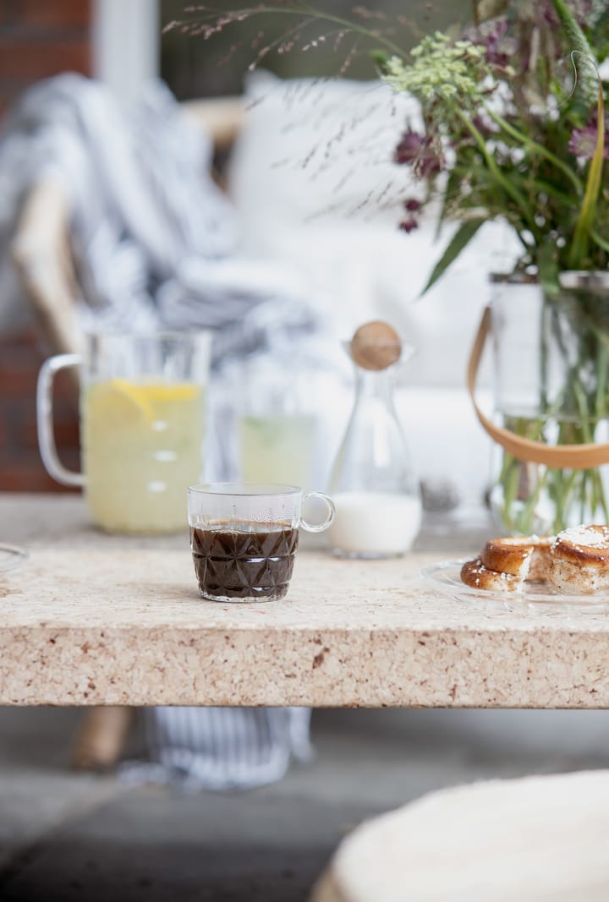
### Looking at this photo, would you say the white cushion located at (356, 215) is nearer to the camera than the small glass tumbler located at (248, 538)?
no

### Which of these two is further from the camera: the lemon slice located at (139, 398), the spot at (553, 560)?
the lemon slice located at (139, 398)

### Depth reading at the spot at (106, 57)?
~2.98 m

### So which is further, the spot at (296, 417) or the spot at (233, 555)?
the spot at (296, 417)

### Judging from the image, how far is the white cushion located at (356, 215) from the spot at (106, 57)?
~0.66 m

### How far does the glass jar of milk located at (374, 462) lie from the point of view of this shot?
~1.40 m

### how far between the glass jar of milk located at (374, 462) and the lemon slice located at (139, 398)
~0.21 m

